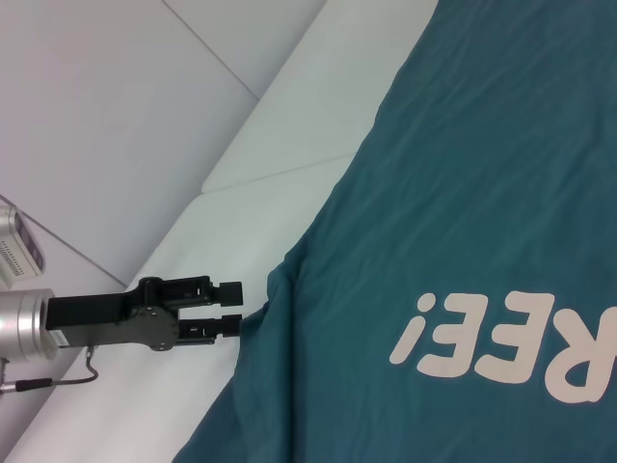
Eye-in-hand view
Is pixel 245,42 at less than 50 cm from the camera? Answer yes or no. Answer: No.
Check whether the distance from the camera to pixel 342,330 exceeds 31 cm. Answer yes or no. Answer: Yes.
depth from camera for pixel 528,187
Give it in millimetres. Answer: 378 mm.
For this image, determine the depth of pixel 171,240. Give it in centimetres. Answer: 83.6 cm.
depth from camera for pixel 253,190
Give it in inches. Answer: 28.8 in.
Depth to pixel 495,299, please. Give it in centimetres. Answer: 33.6 cm.
